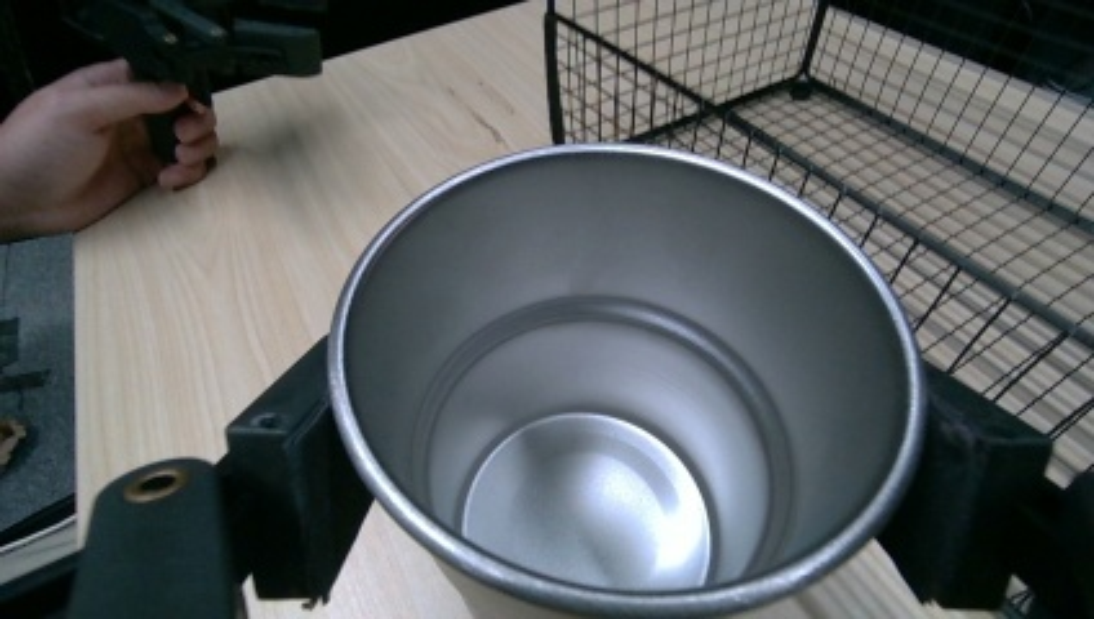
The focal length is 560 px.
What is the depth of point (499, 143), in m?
0.381
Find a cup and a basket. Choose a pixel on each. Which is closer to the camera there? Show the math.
Cup: at (625, 388), depth: about 12.5 cm
Basket: at (855, 143), depth: about 35.5 cm
Depths: 12.5 < 35.5
Answer: cup
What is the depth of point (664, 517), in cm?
11.6
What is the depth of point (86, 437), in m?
0.247
